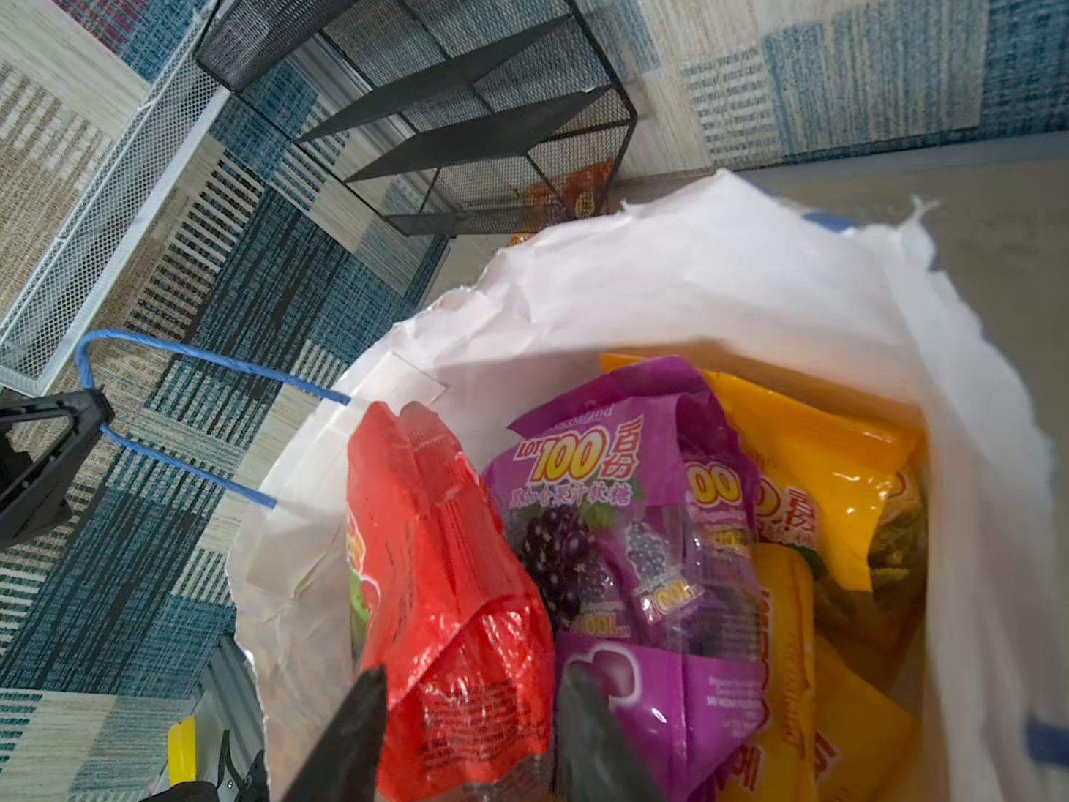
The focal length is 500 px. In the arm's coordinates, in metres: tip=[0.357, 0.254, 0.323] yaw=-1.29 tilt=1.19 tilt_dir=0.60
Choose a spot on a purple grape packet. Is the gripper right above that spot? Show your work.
Purple grape packet: pixel (627, 517)
Spot straight below the gripper: (660, 733)
Gap right in the picture ≈ 0.006 m, ignoring height (the point only appears left of the landing spot because of the viewpoint)
Gap up in the picture ≈ 0.066 m
Picture right, in the arm's axes = (cos(yaw), sin(yaw)) = (cos(-1.29), sin(-1.29)) = (0.277, -0.961)
Picture up, in the arm's axes = (-sin(yaw), cos(yaw)) = (0.961, 0.277)
Move = gap right × picture right + gap up × picture up = 0.006 × (0.277, -0.961) + 0.066 × (0.961, 0.277) = (0.065, 0.013) m
Goal = tip + move = (0.357, 0.254) + (0.065, 0.013) = (0.422, 0.267) m
Distance to move = √(0.065² + 0.013²) = 0.066 m
Lined up (within 0.02 m)? 0.066 ≥ 0.02, so no
